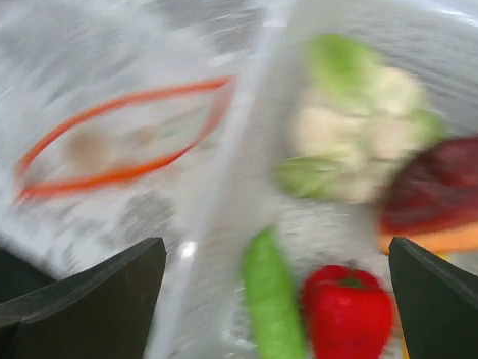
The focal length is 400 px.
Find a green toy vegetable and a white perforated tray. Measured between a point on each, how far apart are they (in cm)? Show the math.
Green toy vegetable: at (271, 296), depth: about 32.7 cm
White perforated tray: at (420, 39), depth: about 27.6 cm
Difference across the image: about 21.7 cm
Depth difference = 32.7 - 27.6 = 5.1 cm
Straight-line distance = sqrt(difference across the image^2 + depth difference^2) = sqrt(21.7^2 + 5.1^2) = 22.3 cm
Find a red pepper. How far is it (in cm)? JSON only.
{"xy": [348, 307], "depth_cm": 30.0}
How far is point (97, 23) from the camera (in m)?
0.367
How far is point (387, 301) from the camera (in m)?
0.313
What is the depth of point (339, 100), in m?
0.281
